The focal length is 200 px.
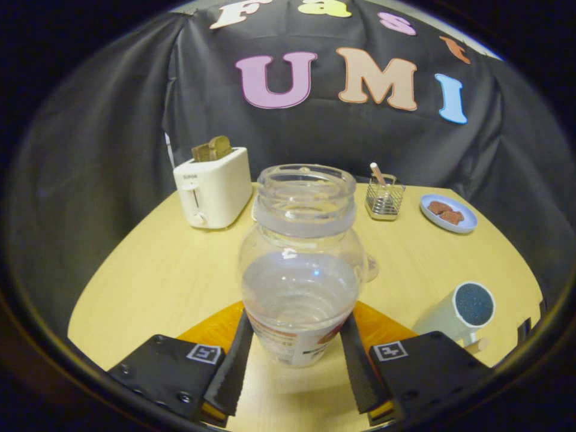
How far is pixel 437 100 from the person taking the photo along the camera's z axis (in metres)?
0.515

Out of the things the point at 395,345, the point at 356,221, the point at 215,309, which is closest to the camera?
the point at 395,345

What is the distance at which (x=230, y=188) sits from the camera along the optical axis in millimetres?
403

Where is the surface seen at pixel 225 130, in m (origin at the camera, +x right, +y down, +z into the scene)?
(-0.253, -0.394, 0.696)

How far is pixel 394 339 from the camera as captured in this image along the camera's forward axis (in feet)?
0.237

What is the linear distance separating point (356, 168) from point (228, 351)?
0.813m

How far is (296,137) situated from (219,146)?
1.271 feet

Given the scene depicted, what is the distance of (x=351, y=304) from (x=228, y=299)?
23.9 cm

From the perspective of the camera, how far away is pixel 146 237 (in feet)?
1.328

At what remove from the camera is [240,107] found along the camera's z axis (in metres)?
0.642

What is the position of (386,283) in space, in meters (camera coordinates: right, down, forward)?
(0.163, 0.129, 0.282)

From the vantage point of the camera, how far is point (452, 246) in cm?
35.0

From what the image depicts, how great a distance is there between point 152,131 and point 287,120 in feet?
1.773

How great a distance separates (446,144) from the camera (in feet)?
2.044

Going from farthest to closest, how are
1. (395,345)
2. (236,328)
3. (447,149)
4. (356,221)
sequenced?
(447,149) → (356,221) → (236,328) → (395,345)

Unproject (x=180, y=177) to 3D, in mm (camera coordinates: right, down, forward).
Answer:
(-216, -89, 347)

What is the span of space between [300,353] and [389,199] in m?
0.445

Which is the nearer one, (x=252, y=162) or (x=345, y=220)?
(x=345, y=220)

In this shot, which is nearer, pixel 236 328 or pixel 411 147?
pixel 236 328

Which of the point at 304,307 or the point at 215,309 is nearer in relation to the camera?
the point at 304,307

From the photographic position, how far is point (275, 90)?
60.1 centimetres

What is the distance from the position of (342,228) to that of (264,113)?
29.45 inches

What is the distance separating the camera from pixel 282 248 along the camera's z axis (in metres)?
0.081
